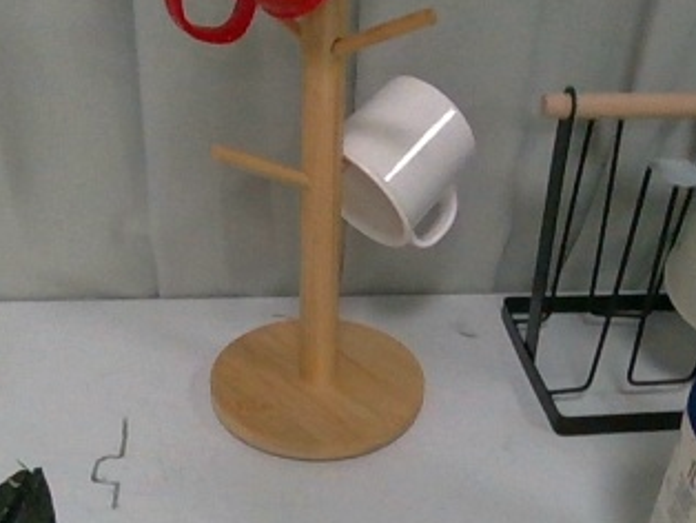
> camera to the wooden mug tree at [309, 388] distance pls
It's about 50.8 centimeters away.
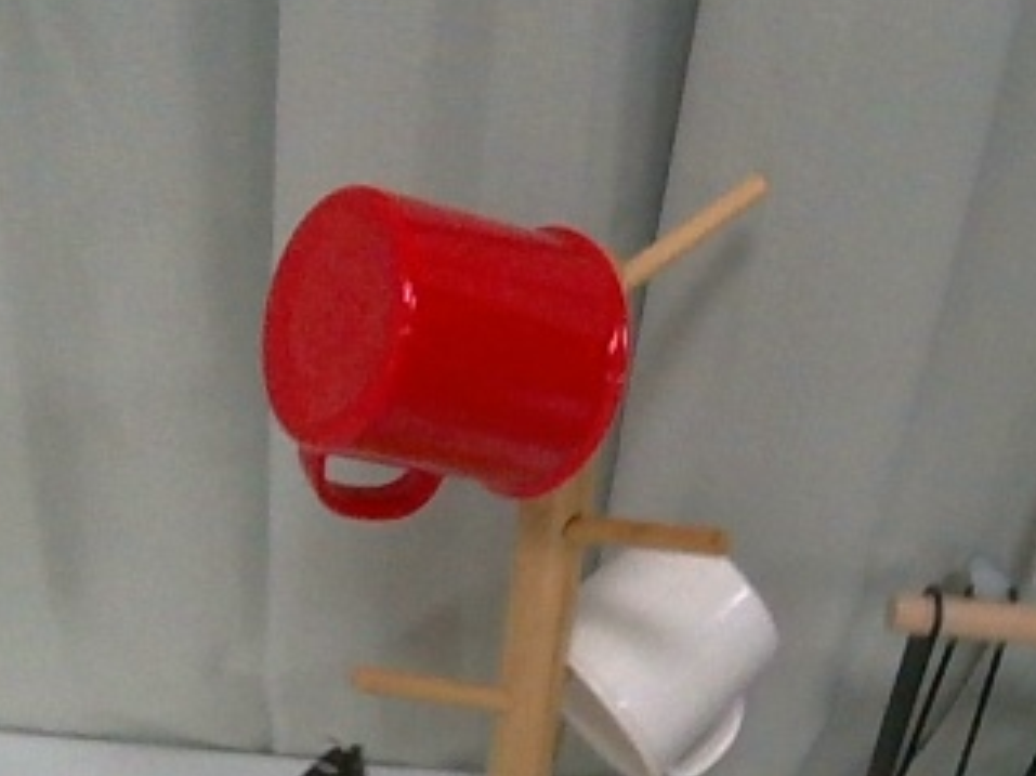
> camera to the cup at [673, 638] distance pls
It's about 42.7 centimeters away.
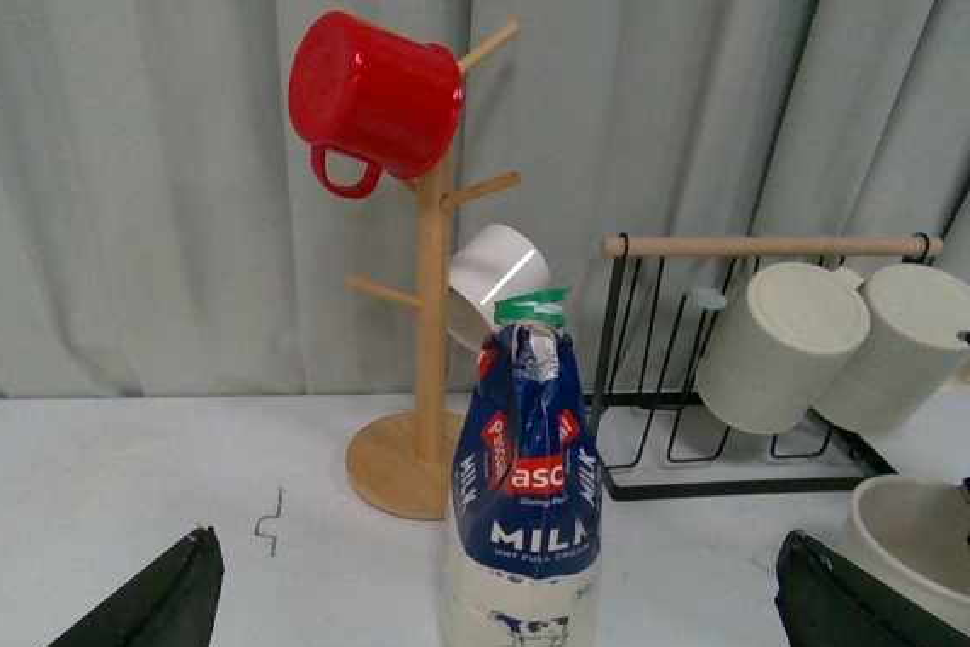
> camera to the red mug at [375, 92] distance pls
It's about 33.1 centimeters away.
